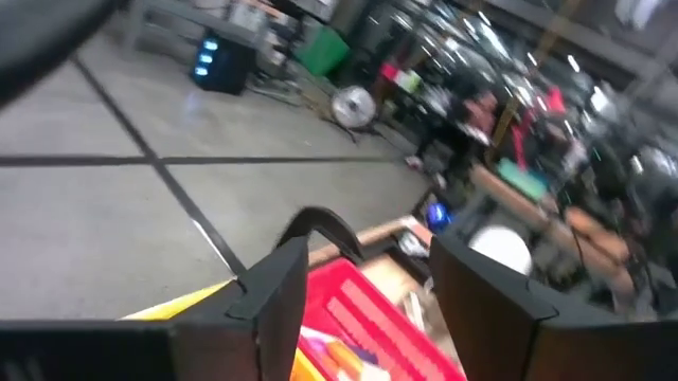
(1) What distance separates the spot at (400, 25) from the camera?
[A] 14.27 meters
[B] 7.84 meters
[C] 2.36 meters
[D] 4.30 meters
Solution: D
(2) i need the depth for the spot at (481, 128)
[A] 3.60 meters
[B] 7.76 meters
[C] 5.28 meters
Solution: A
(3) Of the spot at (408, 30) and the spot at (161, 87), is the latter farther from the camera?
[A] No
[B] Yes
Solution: A
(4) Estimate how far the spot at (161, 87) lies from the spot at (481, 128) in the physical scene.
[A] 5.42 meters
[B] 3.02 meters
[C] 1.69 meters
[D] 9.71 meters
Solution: B
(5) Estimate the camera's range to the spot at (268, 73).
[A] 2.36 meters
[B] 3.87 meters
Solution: B
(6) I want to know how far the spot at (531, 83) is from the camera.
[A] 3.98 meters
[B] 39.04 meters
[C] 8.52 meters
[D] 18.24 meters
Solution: A
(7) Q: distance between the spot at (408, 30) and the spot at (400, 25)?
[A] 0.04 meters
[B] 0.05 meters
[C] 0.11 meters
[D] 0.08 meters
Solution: C
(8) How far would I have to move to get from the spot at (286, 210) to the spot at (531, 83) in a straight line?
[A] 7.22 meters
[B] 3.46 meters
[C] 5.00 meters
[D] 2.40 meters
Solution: B
